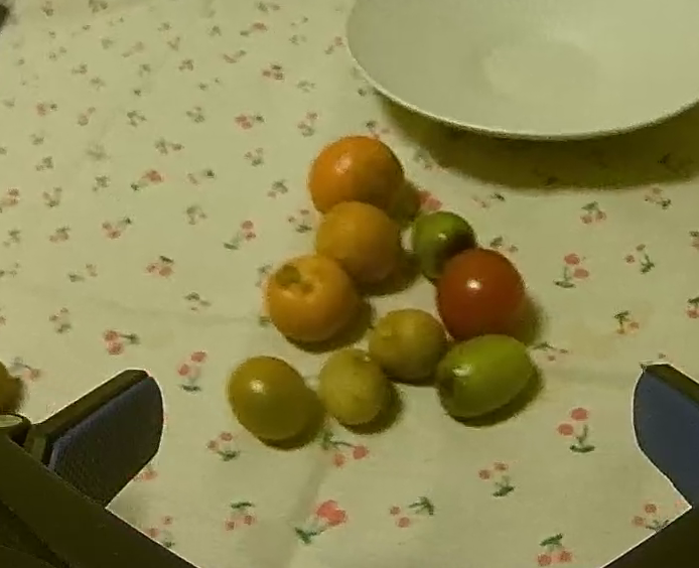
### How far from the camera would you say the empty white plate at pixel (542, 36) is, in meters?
Roughly 0.413 m.

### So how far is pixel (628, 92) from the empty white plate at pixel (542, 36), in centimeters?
7.7 cm or so.

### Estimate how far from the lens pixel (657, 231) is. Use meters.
About 0.303 m from the camera.

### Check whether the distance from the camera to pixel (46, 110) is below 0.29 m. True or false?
False.

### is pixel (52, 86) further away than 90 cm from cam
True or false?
False.

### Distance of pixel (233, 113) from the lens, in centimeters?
The camera is 41.6 cm from pixel (233, 113).

